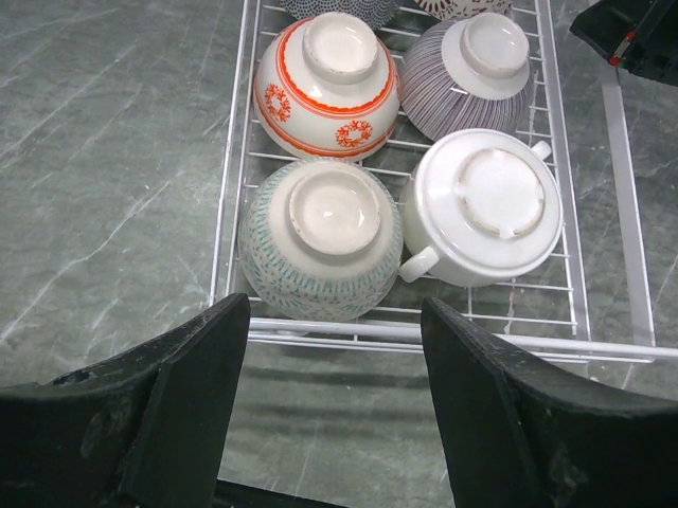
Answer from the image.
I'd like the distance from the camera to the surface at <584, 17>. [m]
~0.317 m
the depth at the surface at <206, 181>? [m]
~0.336 m
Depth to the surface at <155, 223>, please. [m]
~0.320 m
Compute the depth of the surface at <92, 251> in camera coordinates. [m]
~0.308 m
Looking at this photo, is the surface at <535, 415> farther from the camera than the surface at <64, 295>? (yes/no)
no
